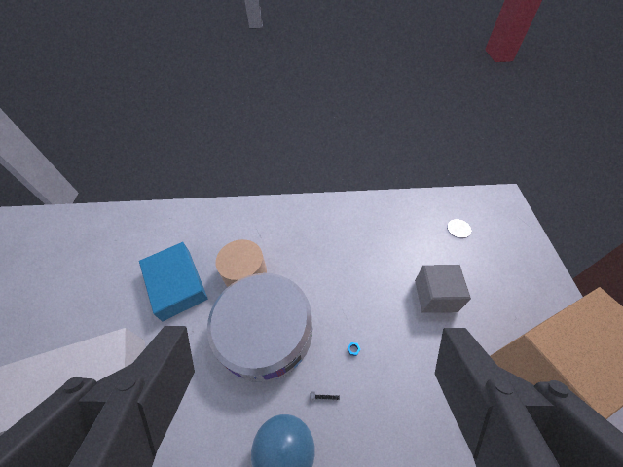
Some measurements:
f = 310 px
I need to know which is nearer the camera, the box seen at (574, 351) or the cube seen at (442, 288).
A) the cube
B) the box
B
Depth check: is the cylinder seen at (239, 261) in front of the bolt seen at (323, 396) from the camera's point of view?
A) Yes
B) No
B
Distance, the spot at (276, 379) to the cube seen at (442, 288)?
A) 16 centimetres
B) 22 centimetres
A
Verify: the spot at (494, 105) has smaller depth from the camera than the can seen at (261, 327).
A) Yes
B) No
B
dist the cylinder seen at (239, 261) to the can seen at (261, 327)?
A) 7 centimetres
B) 16 centimetres
A
State how much farther from the camera the spot at (257, 75) is than the nut seen at (353, 344).
A) 96 centimetres
B) 203 centimetres
B
